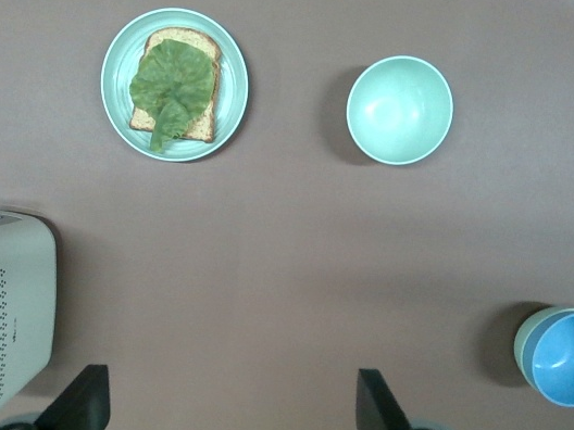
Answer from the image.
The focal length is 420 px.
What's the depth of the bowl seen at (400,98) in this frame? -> 572 millimeters
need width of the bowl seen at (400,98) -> 134 millimeters
